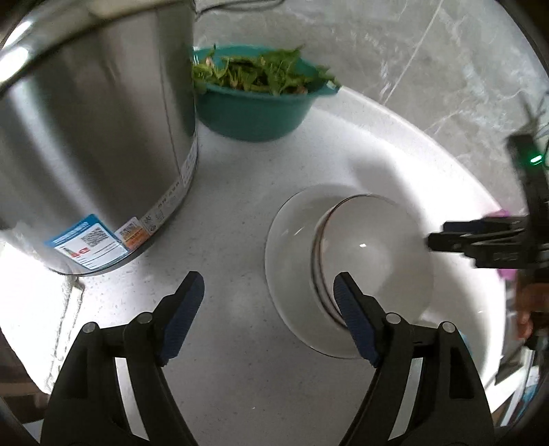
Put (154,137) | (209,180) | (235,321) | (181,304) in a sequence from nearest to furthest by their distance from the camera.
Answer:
(181,304), (154,137), (235,321), (209,180)

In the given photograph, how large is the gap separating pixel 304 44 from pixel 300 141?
0.23 meters

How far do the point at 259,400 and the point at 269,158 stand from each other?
0.32 m

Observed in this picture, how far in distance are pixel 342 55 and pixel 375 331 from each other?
46.9cm

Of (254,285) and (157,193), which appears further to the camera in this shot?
(254,285)

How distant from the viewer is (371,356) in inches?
2.47

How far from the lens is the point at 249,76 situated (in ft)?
0.84

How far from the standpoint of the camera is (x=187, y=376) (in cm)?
16.6

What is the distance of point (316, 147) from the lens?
0.35 m

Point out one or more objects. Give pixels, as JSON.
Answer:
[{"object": "large steel pot", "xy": [89, 144]}, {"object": "white plate", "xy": [288, 274]}, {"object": "white bowl", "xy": [371, 254]}]

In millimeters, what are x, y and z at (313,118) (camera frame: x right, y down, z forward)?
(86, -215, 390)

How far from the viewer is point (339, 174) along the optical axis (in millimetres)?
329

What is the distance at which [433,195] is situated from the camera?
1.212ft

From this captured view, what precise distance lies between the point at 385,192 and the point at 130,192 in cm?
36.8

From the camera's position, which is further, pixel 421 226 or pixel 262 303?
pixel 421 226

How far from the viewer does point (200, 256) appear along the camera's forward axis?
226 millimetres

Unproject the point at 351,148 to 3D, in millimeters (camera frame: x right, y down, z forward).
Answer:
(156, -147, 372)

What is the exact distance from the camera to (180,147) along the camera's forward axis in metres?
0.17
